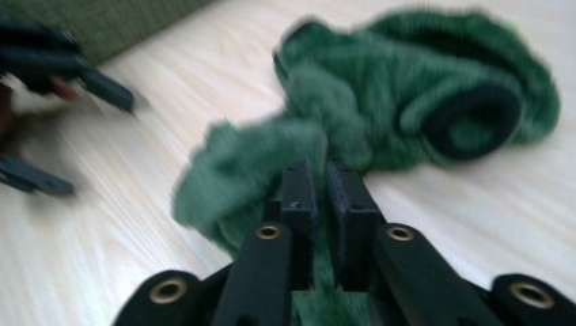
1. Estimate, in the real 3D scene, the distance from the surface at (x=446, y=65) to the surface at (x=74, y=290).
~24.2 cm.
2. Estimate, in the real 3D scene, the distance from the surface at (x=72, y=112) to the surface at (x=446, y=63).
~30.4 cm.
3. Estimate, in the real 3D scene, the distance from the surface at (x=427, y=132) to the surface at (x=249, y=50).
~19.0 cm.
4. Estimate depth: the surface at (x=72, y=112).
~27.0 cm.
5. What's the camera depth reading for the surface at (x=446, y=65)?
~14.8 cm.
